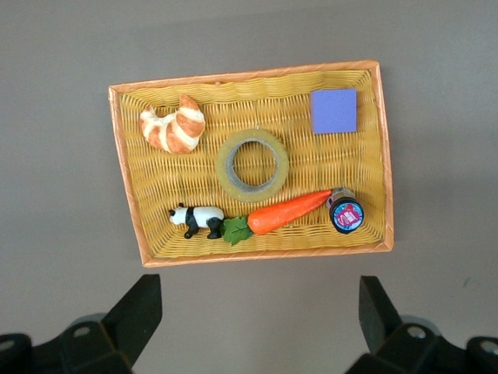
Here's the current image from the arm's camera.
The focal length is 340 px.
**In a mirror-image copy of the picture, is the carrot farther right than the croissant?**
no

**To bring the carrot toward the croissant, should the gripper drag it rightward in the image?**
no

